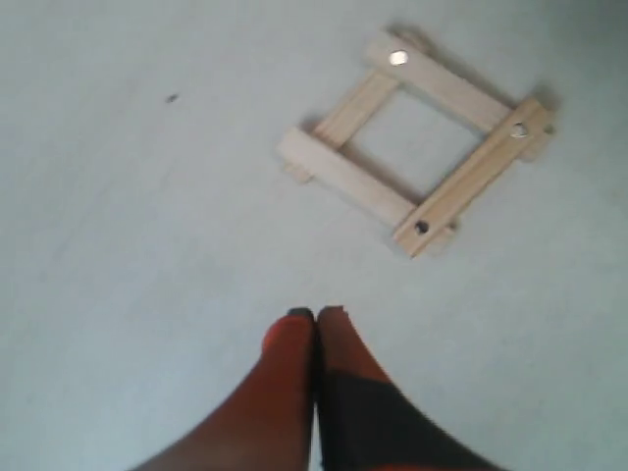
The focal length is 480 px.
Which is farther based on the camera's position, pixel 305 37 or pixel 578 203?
pixel 305 37

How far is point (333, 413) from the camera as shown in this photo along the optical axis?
0.077m

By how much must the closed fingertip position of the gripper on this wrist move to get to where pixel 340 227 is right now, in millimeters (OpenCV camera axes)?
(15, -24, 169)

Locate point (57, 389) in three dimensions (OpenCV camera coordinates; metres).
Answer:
(-0.162, 0.111, 0.310)

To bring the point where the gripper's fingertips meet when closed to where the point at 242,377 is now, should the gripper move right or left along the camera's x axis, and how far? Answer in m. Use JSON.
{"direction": "left", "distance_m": 0.044}

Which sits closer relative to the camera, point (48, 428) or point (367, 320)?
point (367, 320)

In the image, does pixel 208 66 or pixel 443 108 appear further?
pixel 208 66

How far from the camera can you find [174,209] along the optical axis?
0.992ft

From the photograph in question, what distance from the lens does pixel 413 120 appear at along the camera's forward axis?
28.1cm

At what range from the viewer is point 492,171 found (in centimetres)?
26.2

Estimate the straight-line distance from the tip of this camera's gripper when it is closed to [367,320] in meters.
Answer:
0.172

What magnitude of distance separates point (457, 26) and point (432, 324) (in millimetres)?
173

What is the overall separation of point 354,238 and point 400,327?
0.190ft

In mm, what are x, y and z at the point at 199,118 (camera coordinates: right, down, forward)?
(-70, -59, 301)

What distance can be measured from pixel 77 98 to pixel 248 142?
0.384 ft

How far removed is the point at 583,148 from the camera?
0.270 metres

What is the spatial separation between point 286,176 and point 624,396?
0.225 meters

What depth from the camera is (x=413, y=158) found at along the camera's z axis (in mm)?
280

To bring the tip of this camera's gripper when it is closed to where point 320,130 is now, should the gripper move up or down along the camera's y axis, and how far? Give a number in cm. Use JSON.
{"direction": "up", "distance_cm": 8.0}

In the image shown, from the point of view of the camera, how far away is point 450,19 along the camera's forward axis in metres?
0.281

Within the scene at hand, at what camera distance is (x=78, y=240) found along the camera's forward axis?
0.310 meters

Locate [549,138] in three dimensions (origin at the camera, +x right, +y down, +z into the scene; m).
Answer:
(0.130, -0.041, 0.267)

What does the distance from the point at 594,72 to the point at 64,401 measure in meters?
0.372

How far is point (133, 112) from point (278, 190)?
4.16 inches

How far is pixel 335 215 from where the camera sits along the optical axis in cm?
28.9
